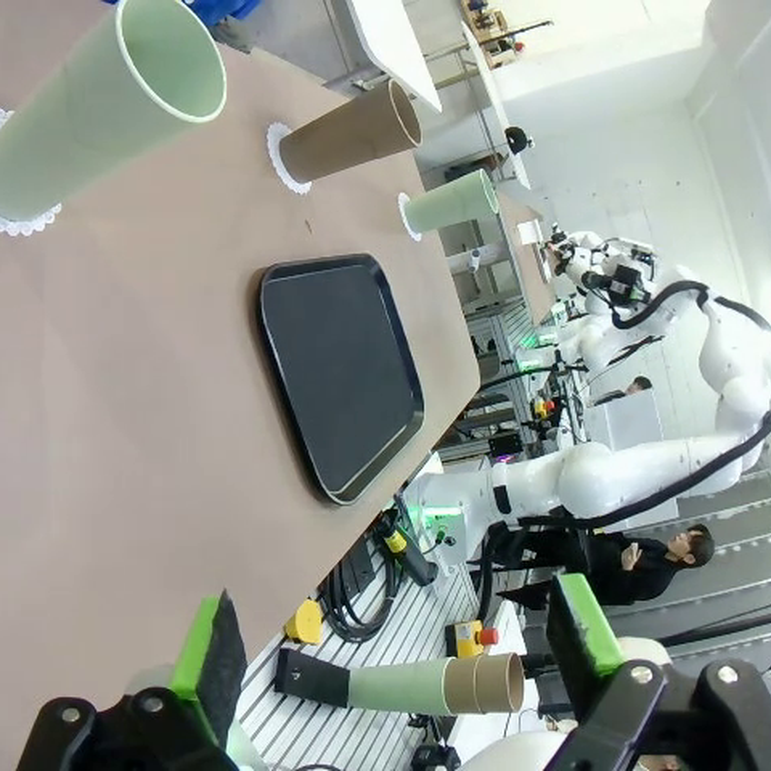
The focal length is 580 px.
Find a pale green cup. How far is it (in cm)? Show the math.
Pixel: (465, 199)
Endpoints: (444, 185), (456, 222)
Size in pixels = sqrt((456 - 444)**2 + (222 - 185)**2) = 39 px
Real size ~ 7.2 cm
Distance = focal length * real size / size in pixels = 580 * 7.2 / 39 = 107.1 cm
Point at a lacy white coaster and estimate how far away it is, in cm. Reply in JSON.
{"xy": [275, 132], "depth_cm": 64.8}
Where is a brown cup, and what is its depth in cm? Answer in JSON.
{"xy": [371, 127], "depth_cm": 59.9}
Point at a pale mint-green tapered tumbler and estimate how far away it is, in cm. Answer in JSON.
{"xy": [140, 81], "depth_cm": 22.3}
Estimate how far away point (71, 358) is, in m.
0.341
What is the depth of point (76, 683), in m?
0.281
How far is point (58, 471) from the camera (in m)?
0.315
